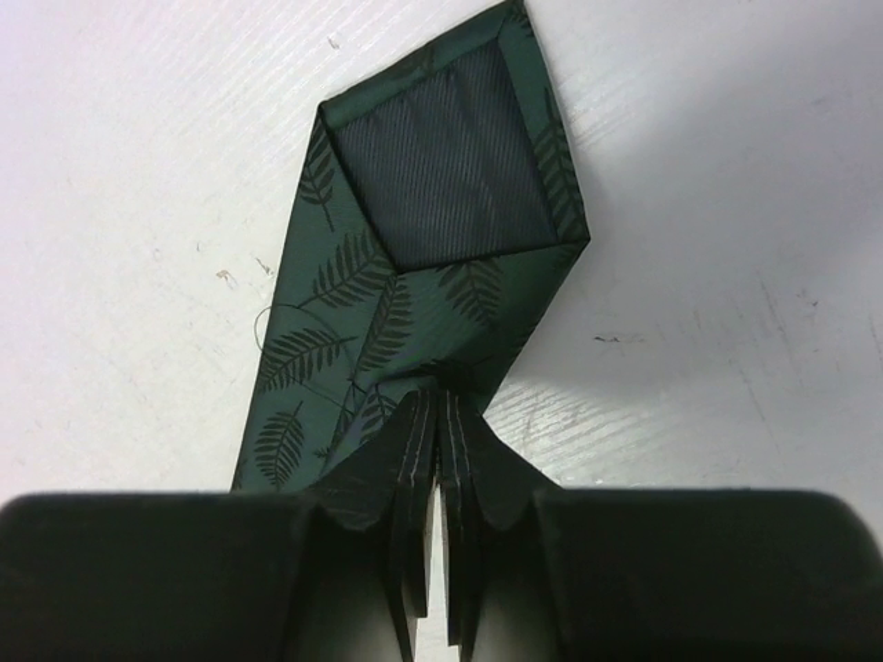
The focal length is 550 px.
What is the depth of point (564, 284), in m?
0.142
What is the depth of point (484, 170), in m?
0.129
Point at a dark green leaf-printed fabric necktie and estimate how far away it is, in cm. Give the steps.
Position in the image: (433, 242)
Endpoints: (290, 226), (559, 285)
Apparent size = √((559 - 290)² + (285 - 226)²) = 275 px
Real size ≈ 7.4 cm
Distance from the camera = focal length × real size / apparent size = 550 × 7.4 / 275 = 14.8 cm
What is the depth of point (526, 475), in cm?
8.6
